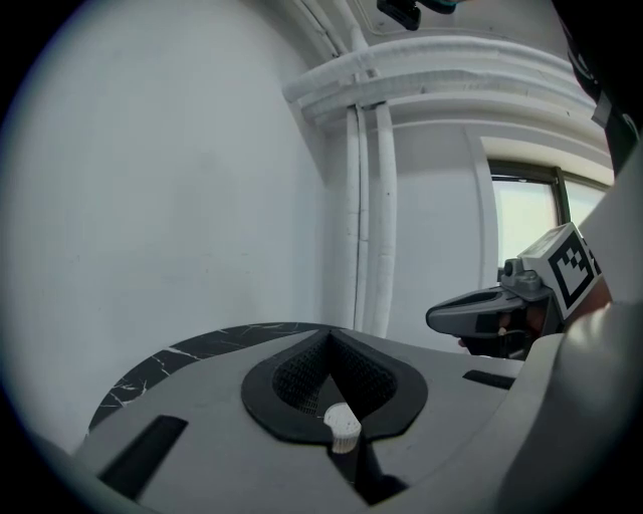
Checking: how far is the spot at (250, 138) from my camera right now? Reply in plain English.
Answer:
The z-distance from the camera to the spot at (250, 138) is 53.1cm.
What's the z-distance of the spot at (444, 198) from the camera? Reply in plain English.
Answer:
Measured from the camera, the spot at (444, 198) is 71.1cm away.
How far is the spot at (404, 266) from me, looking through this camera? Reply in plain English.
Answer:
From the lens, the spot at (404, 266) is about 83.0cm away.
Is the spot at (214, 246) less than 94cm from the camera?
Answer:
yes
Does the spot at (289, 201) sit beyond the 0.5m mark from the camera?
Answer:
yes
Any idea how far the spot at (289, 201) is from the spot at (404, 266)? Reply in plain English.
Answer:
The spot at (404, 266) lies at a distance from the spot at (289, 201) of about 74.9cm.
